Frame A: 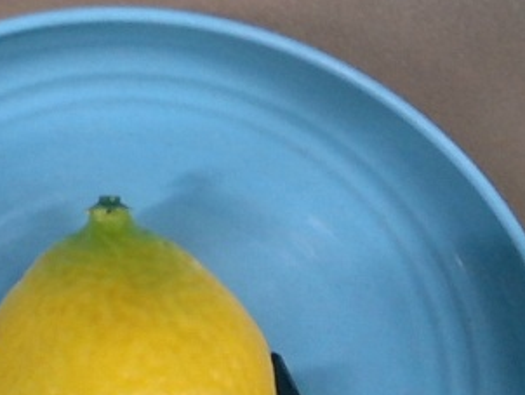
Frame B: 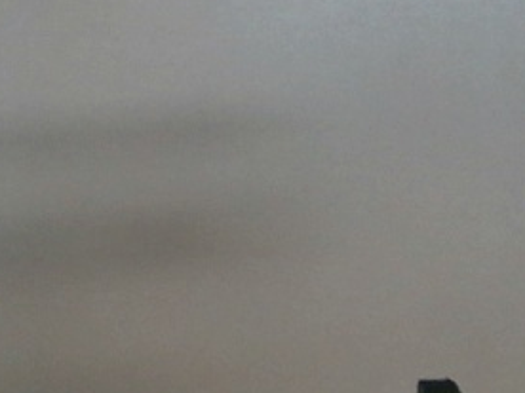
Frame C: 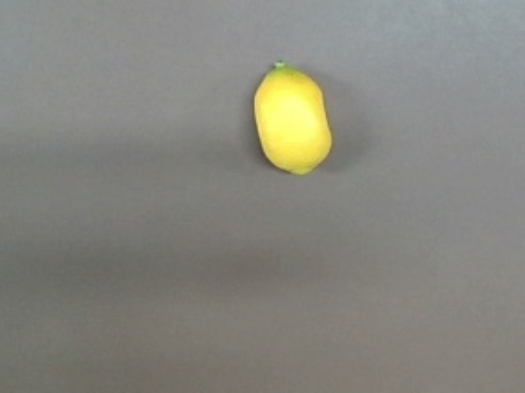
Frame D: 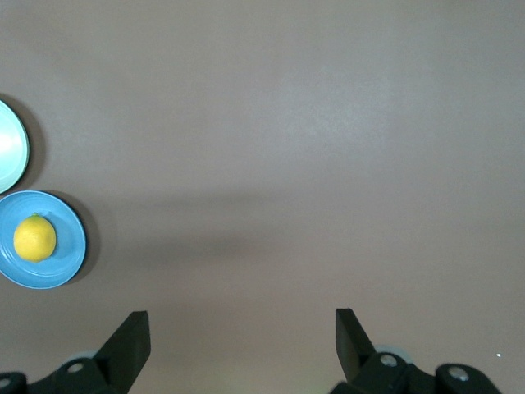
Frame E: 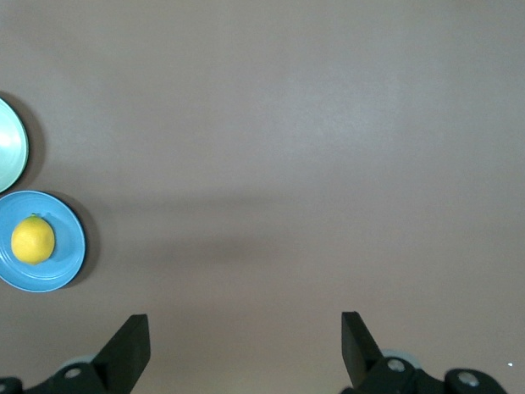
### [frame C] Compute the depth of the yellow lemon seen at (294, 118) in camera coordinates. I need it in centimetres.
53.7 centimetres

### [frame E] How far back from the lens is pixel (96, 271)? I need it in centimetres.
64.7 centimetres

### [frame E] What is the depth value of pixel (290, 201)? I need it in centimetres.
60.8 centimetres

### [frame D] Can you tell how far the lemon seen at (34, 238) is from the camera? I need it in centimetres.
57.3 centimetres

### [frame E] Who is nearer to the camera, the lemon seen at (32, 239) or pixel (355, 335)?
Pixel (355, 335)

